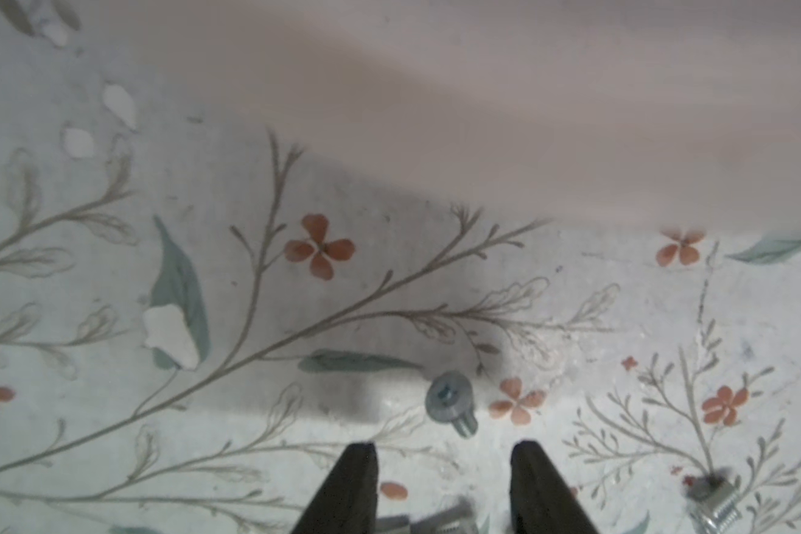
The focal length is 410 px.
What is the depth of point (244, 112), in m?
0.080
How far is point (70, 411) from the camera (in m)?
0.099
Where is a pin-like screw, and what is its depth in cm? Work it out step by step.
Position in the image: (712, 497)
Edges: (698, 532), (727, 481)
Span in pixels = sqrt((727 - 698)^2 + (532 - 481)^2) = 59 px
Physical span: about 1.8 cm
Distance from the camera = focal length * physical span / span in pixels = 410 * 1.8 / 59 = 12.5 cm
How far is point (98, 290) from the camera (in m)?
0.090
